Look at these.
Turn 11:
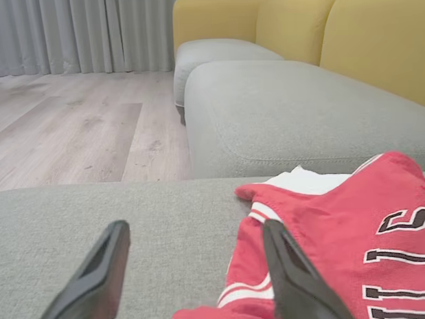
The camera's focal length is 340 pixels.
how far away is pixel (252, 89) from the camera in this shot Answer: 92 cm
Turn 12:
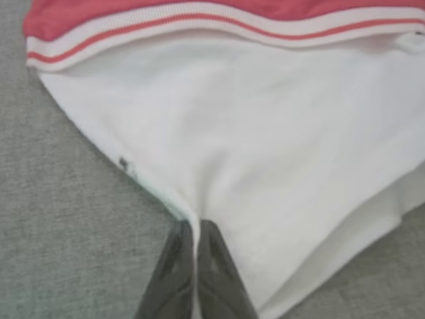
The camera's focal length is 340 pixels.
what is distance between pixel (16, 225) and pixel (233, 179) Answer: 7 cm
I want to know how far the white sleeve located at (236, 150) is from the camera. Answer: 11 cm
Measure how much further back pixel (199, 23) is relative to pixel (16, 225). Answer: 4 cm
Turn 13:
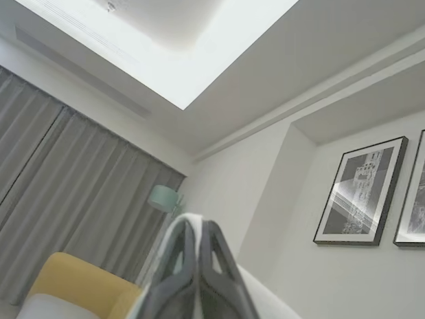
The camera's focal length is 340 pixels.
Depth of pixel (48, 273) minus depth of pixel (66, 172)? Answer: -86 cm
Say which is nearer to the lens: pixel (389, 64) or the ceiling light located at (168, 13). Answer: pixel (389, 64)
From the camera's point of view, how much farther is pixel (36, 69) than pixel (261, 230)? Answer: 142 cm
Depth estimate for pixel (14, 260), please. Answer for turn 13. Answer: 309 cm
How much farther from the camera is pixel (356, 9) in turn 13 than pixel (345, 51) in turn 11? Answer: 52 cm
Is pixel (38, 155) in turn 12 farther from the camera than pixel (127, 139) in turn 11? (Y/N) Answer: N
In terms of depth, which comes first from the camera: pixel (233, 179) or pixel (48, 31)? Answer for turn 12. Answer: pixel (233, 179)
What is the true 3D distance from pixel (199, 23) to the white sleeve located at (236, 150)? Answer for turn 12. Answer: 6 cm
